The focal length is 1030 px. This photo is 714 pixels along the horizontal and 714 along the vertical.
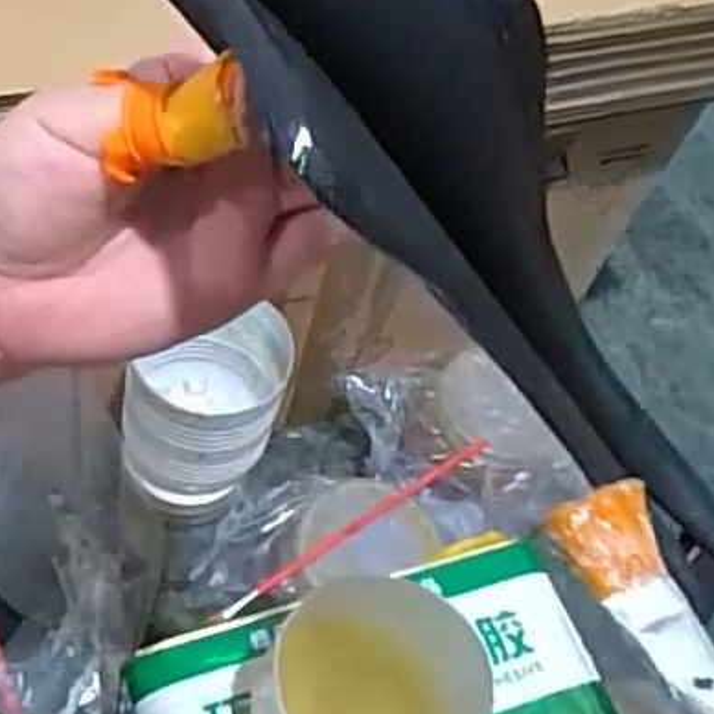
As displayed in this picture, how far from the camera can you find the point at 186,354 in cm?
64.4

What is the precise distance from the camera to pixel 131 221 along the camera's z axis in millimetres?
282

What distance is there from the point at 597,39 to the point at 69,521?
421mm

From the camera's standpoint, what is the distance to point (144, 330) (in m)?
0.286

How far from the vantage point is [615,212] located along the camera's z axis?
746mm

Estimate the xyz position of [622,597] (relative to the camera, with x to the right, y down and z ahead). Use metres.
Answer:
(0.063, 0.059, 0.261)

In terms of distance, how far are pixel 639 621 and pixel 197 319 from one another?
0.140m

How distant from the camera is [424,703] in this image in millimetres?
498

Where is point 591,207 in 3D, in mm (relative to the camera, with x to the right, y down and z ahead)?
(151, -99, 729)

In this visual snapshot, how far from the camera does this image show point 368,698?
50.4 cm

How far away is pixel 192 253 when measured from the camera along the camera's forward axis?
0.939ft

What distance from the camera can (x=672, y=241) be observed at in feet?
3.335

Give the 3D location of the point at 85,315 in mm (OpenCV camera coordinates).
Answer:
(-76, -11, 278)

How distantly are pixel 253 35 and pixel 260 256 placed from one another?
0.292 feet

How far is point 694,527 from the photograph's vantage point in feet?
0.954
